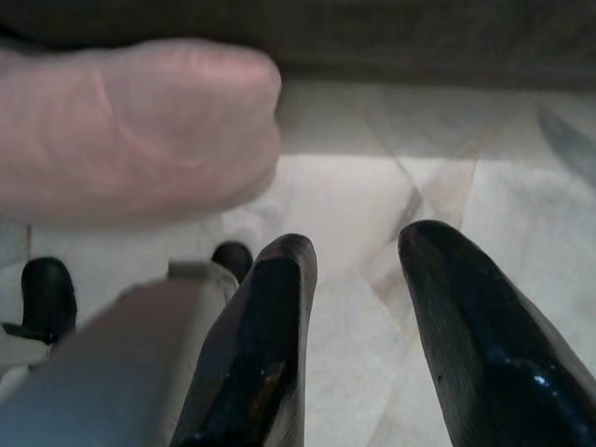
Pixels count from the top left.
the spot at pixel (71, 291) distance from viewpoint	22.9 inches
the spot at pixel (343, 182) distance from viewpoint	24.1 inches
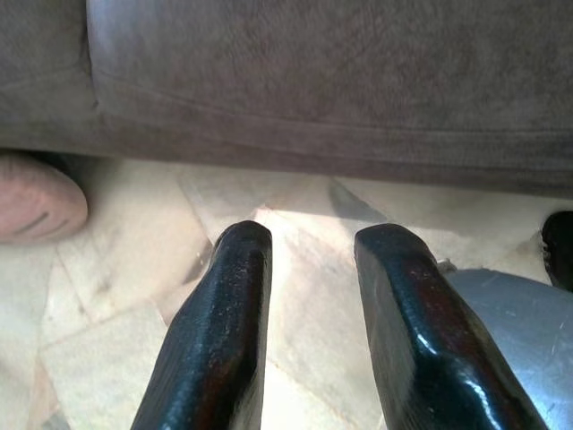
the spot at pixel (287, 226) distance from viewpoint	26.4 inches
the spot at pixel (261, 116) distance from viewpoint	10.9 inches
